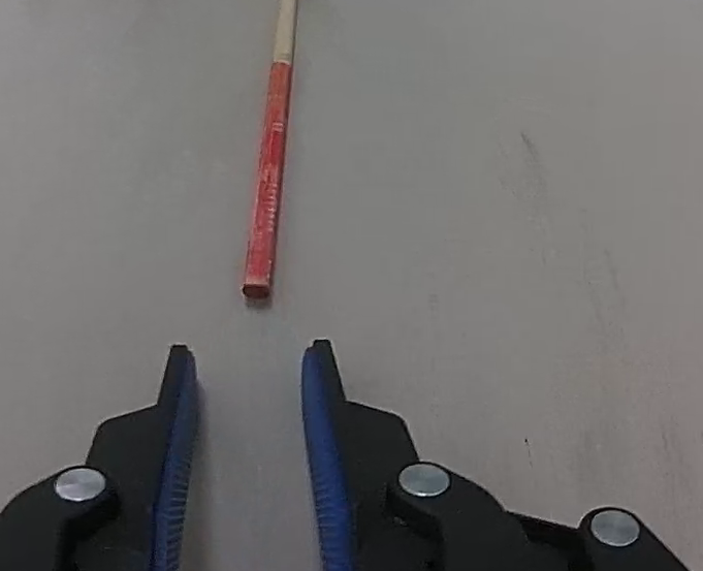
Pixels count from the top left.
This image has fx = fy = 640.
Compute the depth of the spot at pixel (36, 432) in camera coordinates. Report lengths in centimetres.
11.9 centimetres
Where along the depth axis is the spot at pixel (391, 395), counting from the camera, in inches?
4.9 inches
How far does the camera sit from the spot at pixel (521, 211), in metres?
0.150 metres
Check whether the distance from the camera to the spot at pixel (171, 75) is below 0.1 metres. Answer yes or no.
no
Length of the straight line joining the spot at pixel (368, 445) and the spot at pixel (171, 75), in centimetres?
13.8 centimetres
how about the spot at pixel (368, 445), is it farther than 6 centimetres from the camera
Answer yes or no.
yes
